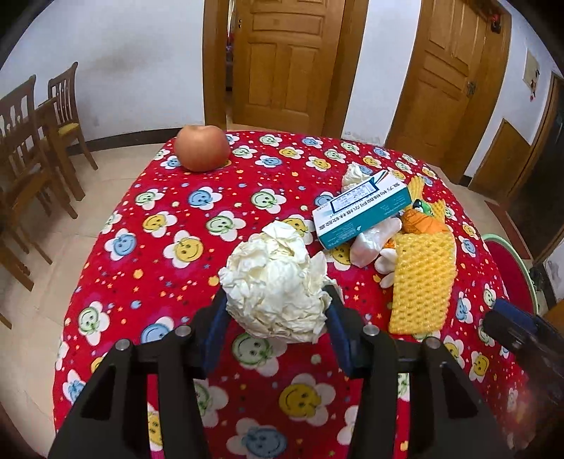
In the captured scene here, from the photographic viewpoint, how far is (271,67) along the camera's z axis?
1273 millimetres

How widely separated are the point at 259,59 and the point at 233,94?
0.38 meters

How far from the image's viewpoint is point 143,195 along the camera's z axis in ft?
0.75

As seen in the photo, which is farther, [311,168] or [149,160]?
[149,160]

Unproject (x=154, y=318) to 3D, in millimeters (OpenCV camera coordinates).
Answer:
(-98, 66, 141)

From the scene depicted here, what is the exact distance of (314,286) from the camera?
102mm

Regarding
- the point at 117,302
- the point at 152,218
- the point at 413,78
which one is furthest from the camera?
the point at 413,78

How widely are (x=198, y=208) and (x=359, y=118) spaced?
1.45 meters

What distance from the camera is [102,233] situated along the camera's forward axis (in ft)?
0.60

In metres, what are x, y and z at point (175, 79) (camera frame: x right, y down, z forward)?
(-0.700, -1.040, 1.064)

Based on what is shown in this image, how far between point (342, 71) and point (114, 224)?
1.45 meters

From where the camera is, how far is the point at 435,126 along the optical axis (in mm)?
1396

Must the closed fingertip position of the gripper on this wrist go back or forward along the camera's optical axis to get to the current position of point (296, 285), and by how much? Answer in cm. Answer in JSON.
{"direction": "back", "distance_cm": 3.6}

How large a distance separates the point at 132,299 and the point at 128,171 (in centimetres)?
149.3

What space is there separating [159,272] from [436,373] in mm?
199

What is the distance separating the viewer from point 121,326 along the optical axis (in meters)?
0.13

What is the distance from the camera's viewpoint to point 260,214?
226mm

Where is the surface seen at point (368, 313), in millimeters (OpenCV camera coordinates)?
(75, 66, 161)

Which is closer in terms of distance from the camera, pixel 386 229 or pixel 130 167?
pixel 386 229

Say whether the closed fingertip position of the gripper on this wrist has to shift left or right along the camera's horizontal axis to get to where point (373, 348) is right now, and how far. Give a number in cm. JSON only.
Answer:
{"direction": "right", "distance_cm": 3.4}

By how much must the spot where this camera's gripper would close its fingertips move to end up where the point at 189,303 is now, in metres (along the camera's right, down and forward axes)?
(-0.070, 0.020, 0.023)

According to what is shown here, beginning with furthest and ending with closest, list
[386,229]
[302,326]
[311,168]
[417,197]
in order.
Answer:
1. [311,168]
2. [417,197]
3. [386,229]
4. [302,326]

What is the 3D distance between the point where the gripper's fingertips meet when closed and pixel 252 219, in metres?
0.10

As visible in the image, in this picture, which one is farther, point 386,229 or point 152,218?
point 152,218

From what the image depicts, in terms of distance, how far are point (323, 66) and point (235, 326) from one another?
1645 mm

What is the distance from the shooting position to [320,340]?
146mm

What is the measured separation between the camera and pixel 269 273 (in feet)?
0.30
